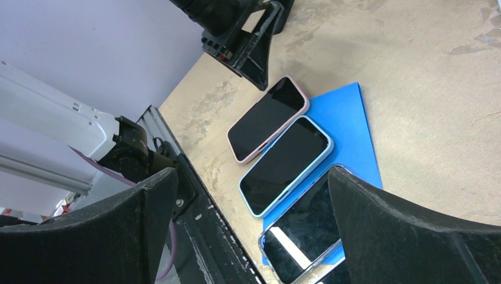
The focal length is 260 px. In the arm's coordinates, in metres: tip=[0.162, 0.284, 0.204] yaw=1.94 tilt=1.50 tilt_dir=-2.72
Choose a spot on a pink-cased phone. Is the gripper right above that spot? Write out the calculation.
Pink-cased phone: pixel (305, 107)
Where the gripper would land: (354, 240)
Error right in the picture ≈ -0.022 m
Error up in the picture ≈ 0.180 m
Picture right, in the arm's axes = (cos(yaw), sin(yaw)) = (cos(1.94), sin(1.94)) = (-0.361, 0.933)
Picture up, in the arm's axes = (-sin(yaw), cos(yaw)) = (-0.933, -0.361)
Move = error right × picture right + error up × picture up = -0.022 × (-0.361, 0.933) + 0.180 × (-0.933, -0.361) = (-0.160, -0.086) m
Goal = tip + move = (0.162, 0.284) + (-0.160, -0.086) = (0.002, 0.198) m
Length of the move = √((-0.160)² + (-0.086)²) = 0.182 m
Lined up (within 0.02 m)? 0.182 ≥ 0.02, so no
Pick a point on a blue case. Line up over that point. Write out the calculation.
Blue case: pixel (305, 173)
Where the gripper would land: (354, 240)
Error right in the picture ≈ -0.039 m
Error up in the picture ≈ 0.086 m
Picture right, in the arm's axes = (cos(yaw), sin(yaw)) = (cos(1.94), sin(1.94)) = (-0.361, 0.933)
Picture up, in the arm's axes = (-sin(yaw), cos(yaw)) = (-0.933, -0.361)
Move = error right × picture right + error up × picture up = -0.039 × (-0.361, 0.933) + 0.086 × (-0.933, -0.361) = (-0.066, -0.067) m
Goal = tip + move = (0.162, 0.284) + (-0.066, -0.067) = (0.096, 0.217) m
Length of the move = √((-0.066)² + (-0.067)²) = 0.094 m
Lined up before moving (within 0.02 m)? 0.094 ≥ 0.02, so no
